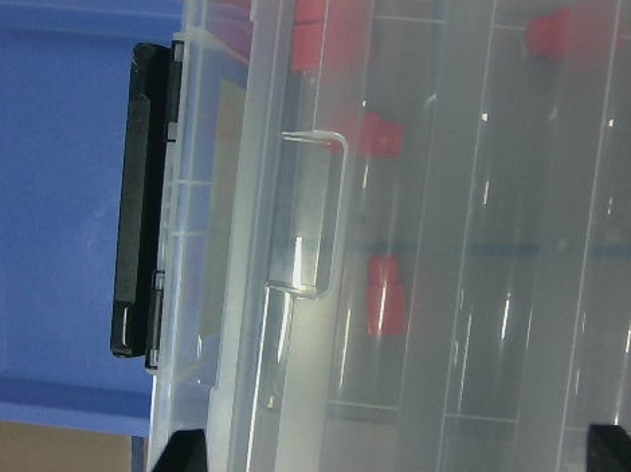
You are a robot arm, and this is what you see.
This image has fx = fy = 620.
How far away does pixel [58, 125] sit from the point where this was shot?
The depth is 50.2 cm.
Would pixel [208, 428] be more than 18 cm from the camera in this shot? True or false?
true
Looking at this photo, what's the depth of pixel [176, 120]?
About 32.8 cm from the camera.
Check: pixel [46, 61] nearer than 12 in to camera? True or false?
false
